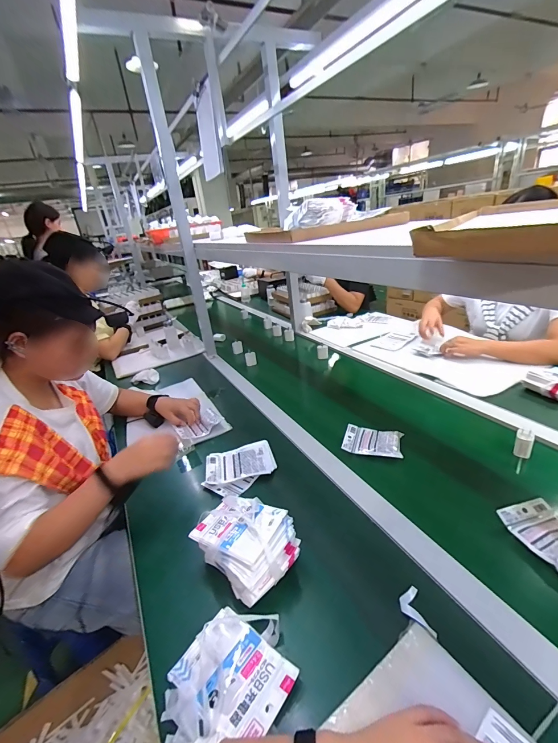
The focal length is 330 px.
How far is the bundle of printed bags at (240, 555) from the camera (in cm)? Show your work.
Edges: (217, 506), (283, 577)
Real size: about 16.2 cm
Size in pixels = sqrt((283 - 217)^2 + (577 - 506)^2) = 97 px
Distance from the camera = focal length * real size / size in pixels = 330 * 16.2 / 97 = 55.1 cm
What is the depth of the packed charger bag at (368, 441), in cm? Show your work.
Edges: (343, 438), (400, 446)
Real size: about 14.0 cm
Size in pixels = sqrt((400 - 343)^2 + (446 - 438)^2) = 58 px
Distance from the camera = focal length * real size / size in pixels = 330 * 14.0 / 58 = 79.7 cm
